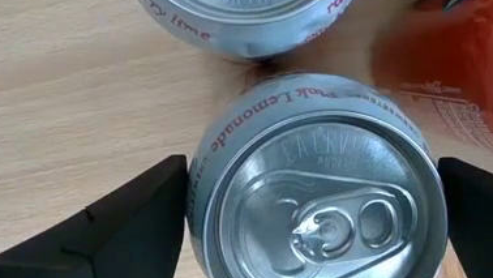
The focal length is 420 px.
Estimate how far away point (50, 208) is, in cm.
21.2
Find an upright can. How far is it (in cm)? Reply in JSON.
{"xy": [314, 204], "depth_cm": 9.2}
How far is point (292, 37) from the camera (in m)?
0.10
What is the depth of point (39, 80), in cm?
20.7
